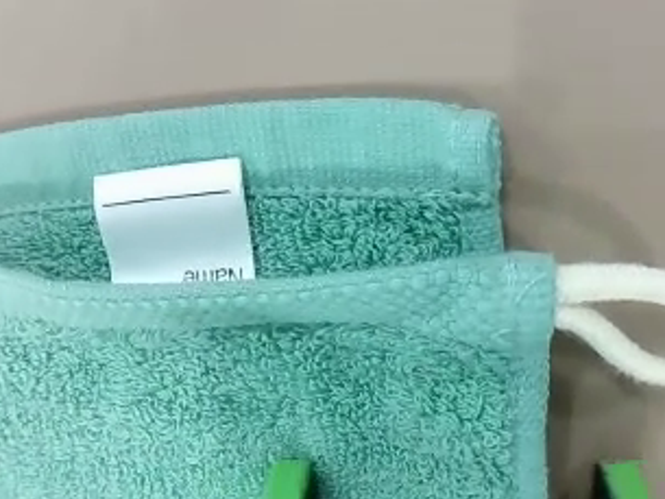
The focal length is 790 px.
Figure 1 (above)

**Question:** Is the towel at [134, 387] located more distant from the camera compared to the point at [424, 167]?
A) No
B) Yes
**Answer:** B) Yes

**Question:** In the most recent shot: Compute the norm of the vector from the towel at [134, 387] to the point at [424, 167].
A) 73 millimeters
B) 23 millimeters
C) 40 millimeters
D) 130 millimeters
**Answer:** A) 73 millimeters

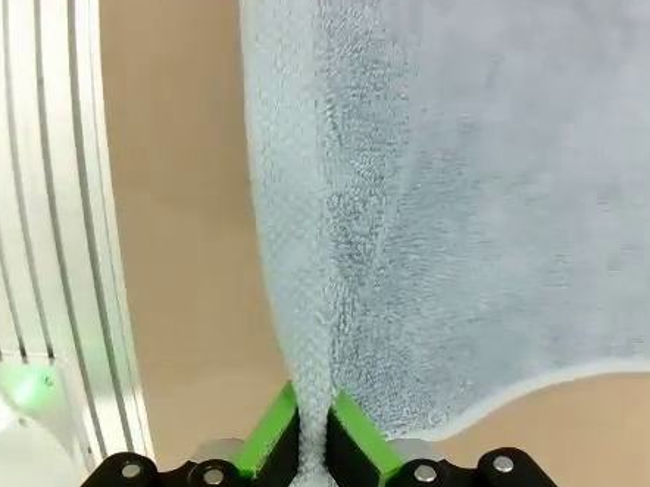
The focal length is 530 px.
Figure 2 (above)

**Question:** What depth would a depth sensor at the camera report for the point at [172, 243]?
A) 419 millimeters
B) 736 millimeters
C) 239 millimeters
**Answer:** C) 239 millimeters

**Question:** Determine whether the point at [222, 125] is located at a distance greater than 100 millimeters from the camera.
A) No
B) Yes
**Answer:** B) Yes

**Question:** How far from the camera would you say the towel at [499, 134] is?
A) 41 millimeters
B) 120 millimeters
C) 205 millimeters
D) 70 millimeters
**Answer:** C) 205 millimeters

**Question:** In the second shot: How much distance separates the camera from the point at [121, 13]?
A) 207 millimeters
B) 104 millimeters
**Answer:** A) 207 millimeters

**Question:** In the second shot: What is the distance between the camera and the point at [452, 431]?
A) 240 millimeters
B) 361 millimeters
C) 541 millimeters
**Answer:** A) 240 millimeters

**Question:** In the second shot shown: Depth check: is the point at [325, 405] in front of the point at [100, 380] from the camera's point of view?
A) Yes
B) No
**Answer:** A) Yes

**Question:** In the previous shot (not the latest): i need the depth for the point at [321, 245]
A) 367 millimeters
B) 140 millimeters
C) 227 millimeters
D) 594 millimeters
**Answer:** B) 140 millimeters

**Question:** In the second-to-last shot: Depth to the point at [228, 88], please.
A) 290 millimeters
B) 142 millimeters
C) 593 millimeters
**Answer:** B) 142 millimeters

